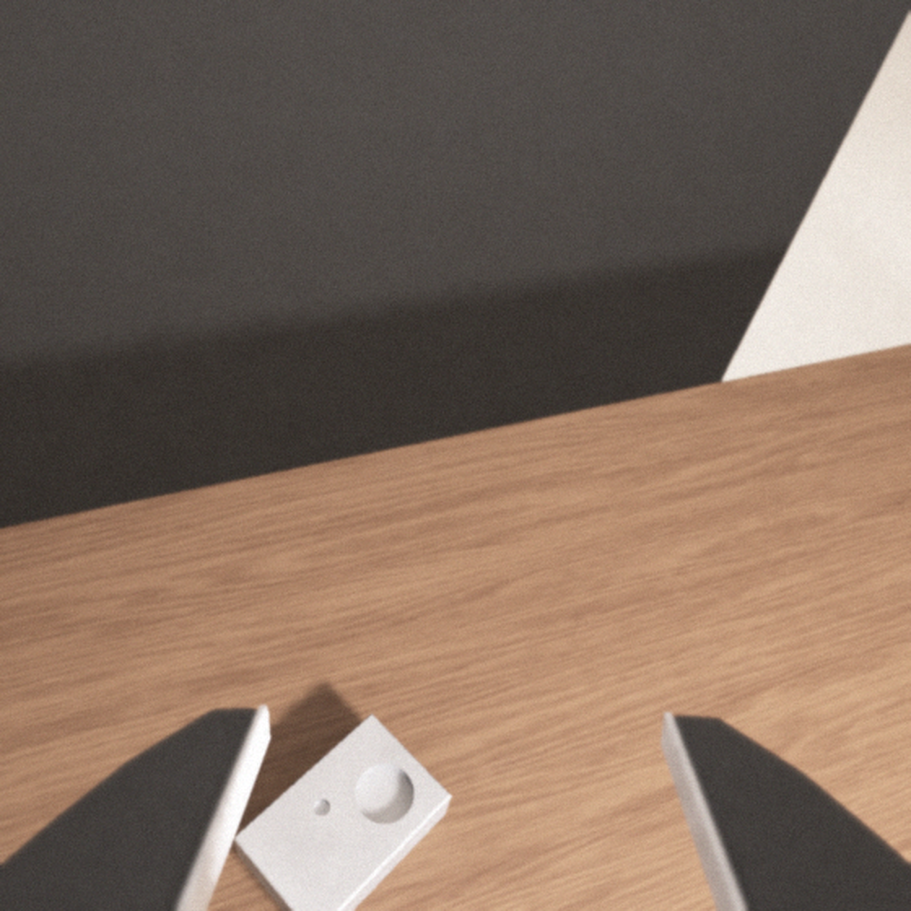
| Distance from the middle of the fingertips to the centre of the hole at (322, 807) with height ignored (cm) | 5.3 centimeters |
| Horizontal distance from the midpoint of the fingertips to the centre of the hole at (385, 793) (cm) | 5.2 centimeters |
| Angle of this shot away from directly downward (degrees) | 40 degrees |
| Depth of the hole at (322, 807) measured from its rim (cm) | 0.3 centimeters |
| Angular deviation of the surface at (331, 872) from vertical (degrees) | 90 degrees |
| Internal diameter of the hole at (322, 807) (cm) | 0.6 centimeters |
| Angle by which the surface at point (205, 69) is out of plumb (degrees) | 0 degrees |
